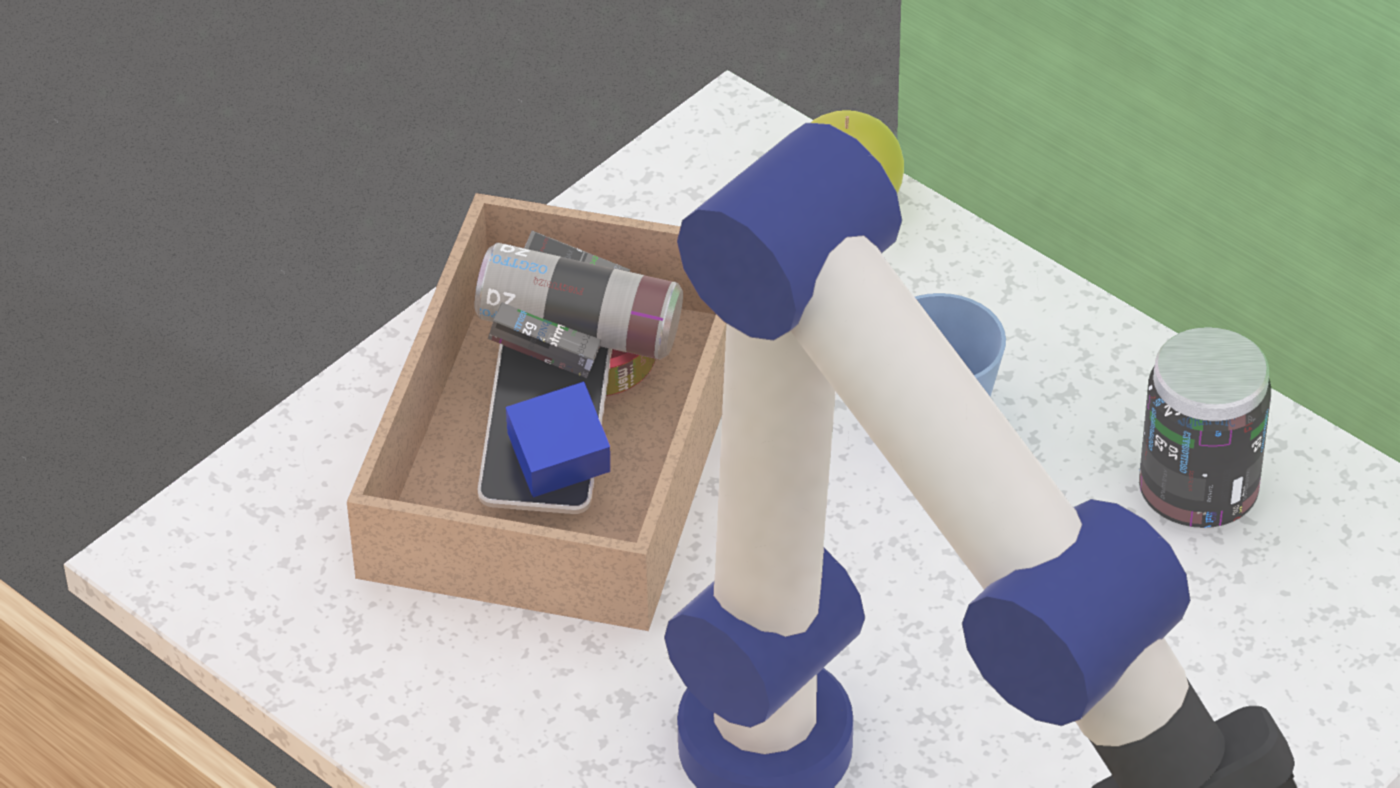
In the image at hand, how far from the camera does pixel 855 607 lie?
242.2 centimetres

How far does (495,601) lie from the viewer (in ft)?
8.528

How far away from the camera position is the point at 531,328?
8.739ft

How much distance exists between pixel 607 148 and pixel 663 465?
163.3cm

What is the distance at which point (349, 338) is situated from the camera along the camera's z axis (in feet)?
13.405

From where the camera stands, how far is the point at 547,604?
258.9 centimetres

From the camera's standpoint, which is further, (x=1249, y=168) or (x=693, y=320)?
(x=1249, y=168)

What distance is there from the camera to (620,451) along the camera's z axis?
269.1 cm

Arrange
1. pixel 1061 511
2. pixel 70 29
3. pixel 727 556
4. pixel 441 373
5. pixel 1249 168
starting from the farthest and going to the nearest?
pixel 70 29
pixel 1249 168
pixel 441 373
pixel 727 556
pixel 1061 511

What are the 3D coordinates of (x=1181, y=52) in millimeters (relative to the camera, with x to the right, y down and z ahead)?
(357, -253, 2940)

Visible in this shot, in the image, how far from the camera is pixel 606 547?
2534 mm

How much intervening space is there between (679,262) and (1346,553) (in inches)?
19.72

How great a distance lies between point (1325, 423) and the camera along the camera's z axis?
2704 millimetres

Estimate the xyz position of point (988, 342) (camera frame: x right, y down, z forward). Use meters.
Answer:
(0.195, -0.035, 2.681)

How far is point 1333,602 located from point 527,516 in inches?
21.06

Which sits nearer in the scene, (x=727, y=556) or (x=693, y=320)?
(x=727, y=556)

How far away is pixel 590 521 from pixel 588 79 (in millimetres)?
1768
